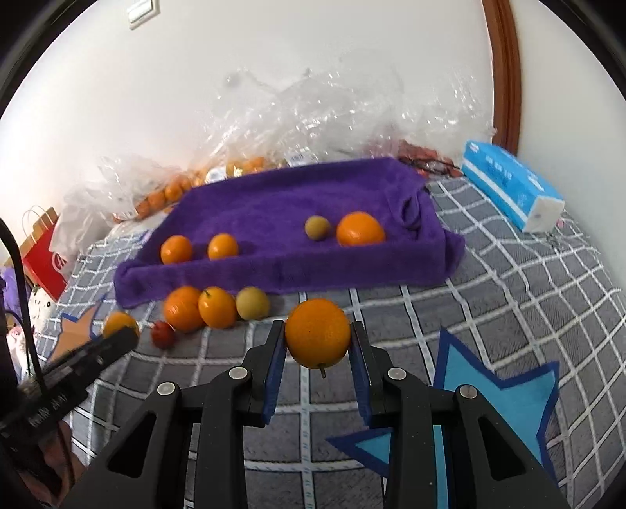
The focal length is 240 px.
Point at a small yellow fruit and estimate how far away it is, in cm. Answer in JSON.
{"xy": [253, 303], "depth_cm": 18.0}
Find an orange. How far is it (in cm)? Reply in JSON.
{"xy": [216, 304], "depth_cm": 17.1}
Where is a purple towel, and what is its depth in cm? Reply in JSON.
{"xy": [264, 211], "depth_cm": 31.3}
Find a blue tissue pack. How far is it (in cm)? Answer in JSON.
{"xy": [518, 191], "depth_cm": 20.1}
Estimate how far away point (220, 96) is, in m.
0.326
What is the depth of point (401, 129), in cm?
39.1
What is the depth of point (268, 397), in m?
0.070
